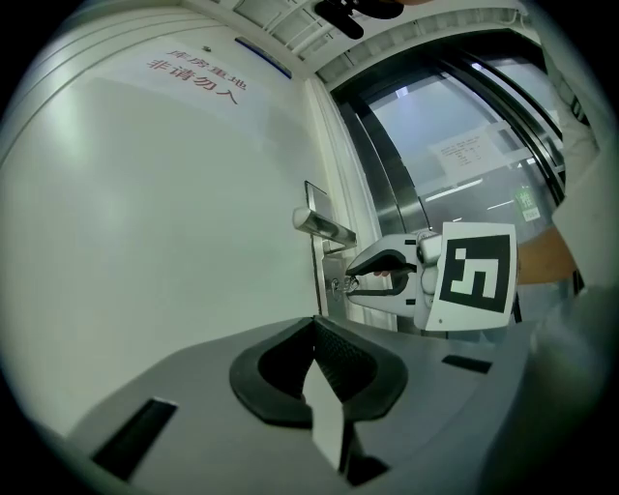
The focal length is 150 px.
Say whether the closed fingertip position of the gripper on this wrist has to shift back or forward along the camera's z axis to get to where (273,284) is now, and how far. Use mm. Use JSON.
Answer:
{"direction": "forward", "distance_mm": 52}

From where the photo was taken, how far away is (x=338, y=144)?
1.262 feet

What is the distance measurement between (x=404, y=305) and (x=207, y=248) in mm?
207

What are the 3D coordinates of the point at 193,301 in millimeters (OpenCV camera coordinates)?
(-96, 47, 98)

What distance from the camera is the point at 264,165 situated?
0.645 feet

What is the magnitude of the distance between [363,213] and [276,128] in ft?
0.880

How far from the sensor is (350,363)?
65mm

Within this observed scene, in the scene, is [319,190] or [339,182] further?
[339,182]

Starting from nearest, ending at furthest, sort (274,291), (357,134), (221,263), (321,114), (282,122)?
(221,263) → (274,291) → (282,122) → (321,114) → (357,134)

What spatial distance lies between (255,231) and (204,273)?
72 millimetres

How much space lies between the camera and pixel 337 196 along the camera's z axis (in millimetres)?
318

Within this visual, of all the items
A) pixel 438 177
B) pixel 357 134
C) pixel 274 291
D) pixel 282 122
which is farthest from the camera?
pixel 357 134

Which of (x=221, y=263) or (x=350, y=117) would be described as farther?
(x=350, y=117)

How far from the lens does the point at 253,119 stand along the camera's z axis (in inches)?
7.81

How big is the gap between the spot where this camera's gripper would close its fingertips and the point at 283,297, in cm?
7.2

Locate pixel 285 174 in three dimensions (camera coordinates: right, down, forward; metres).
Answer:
(-0.040, -0.119, 0.228)

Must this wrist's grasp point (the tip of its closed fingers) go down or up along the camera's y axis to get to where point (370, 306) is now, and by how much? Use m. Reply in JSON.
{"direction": "down", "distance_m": 0.025}

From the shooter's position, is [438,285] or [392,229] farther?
[392,229]

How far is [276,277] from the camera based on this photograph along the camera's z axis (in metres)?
0.168

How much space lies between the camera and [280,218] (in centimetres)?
19.6

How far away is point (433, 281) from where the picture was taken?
107mm

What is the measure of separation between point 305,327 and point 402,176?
30.25 inches

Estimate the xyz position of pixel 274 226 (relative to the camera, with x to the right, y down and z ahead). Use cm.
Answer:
(-4.6, -2.4, 18.5)

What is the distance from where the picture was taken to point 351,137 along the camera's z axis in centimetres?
65.3

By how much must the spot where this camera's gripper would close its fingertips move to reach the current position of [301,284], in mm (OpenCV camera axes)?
(-20, 1, 85)

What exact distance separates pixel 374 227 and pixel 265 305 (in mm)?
312

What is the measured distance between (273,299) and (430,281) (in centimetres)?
16.2
